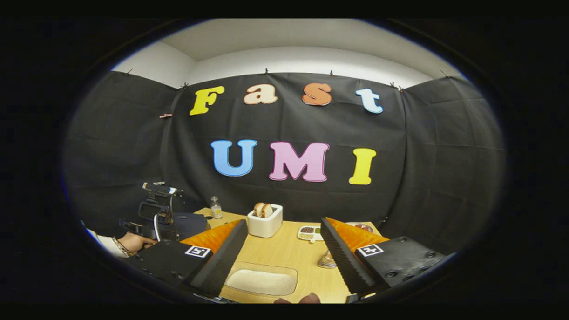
* **point (x=267, y=150) distance from lens:** 87.3 centimeters
* **point (x=183, y=227) depth (from camera):** 35.0 centimeters
* **estimated depth of point (x=325, y=134):** 82.4 centimeters
* **line length point (x=207, y=83) to point (x=305, y=137):** 97.9 centimeters
* **point (x=305, y=137) range from camera:** 83.9 centimeters
